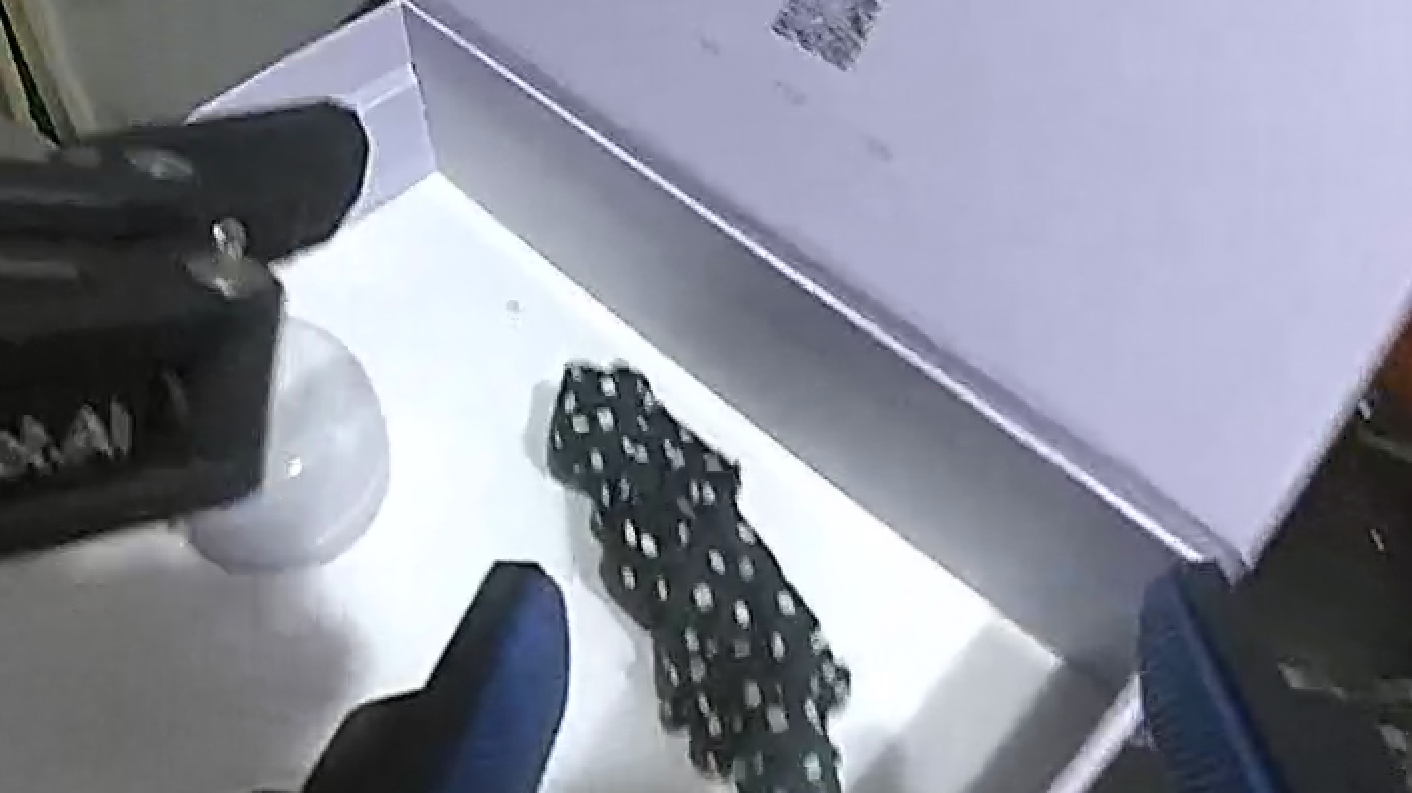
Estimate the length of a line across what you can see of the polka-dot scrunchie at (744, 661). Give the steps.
Actual size ~ 2.7 cm
Edge pixels: (639, 620), (770, 550)
Size in pixels = sqrt((770 - 639)**2 + (620 - 550)**2) = 149 px
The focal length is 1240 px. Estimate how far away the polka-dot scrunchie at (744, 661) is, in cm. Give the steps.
Distance from the camera = focal length * actual size / size in pixels = 1240 * 2.7 / 149 = 22.5 cm
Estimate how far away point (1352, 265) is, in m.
0.180
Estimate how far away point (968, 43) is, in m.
0.211
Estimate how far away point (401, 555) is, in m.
0.241
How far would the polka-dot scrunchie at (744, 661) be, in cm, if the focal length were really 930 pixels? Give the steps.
Distance from the camera = focal length * actual size / size in pixels = 930 * 2.7 / 149 = 16.9 cm
